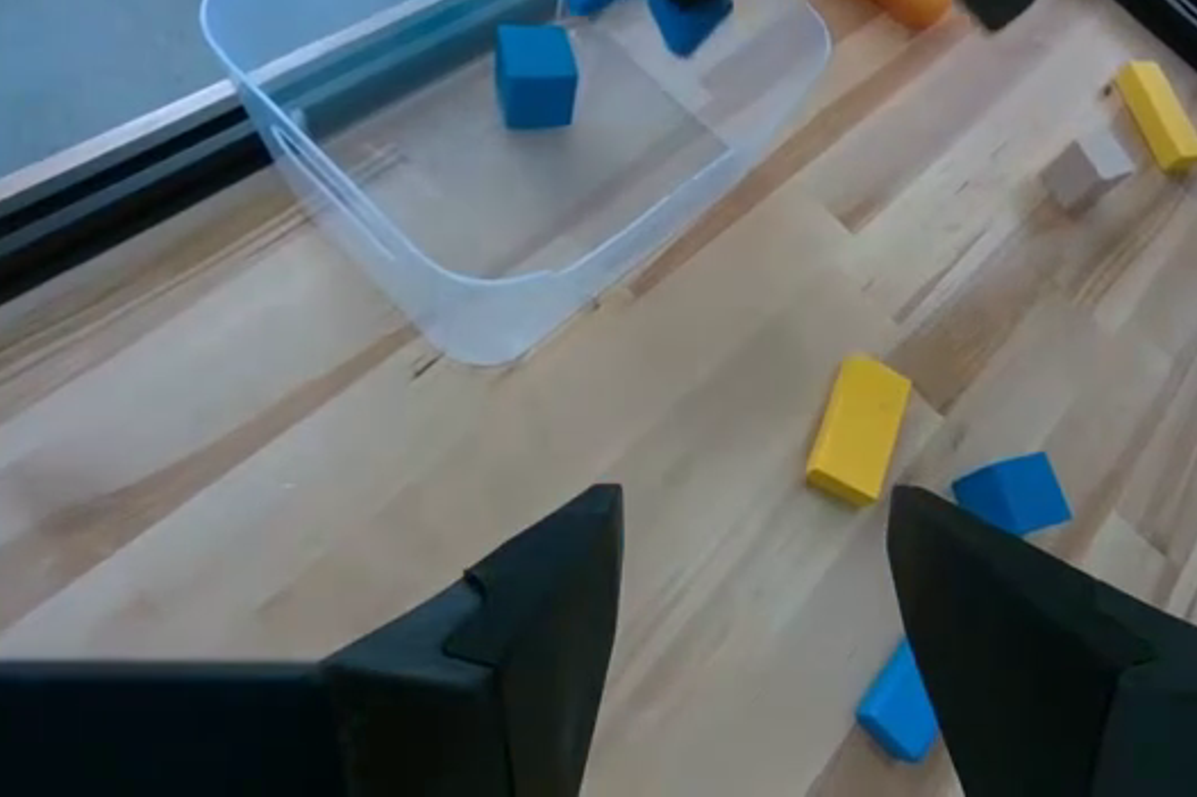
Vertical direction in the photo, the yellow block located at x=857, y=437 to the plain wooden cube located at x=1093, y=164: up.
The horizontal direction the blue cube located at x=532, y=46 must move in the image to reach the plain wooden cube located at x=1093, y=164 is right.
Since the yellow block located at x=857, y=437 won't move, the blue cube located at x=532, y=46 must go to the right in the image to meet it.
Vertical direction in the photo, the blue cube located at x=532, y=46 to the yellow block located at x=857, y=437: down.
